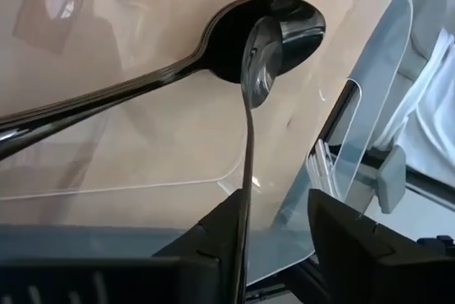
Please say distance from gripper finger tip until the dark spoon near x=13, y=131. Report lengths in centimeters.
~11 cm
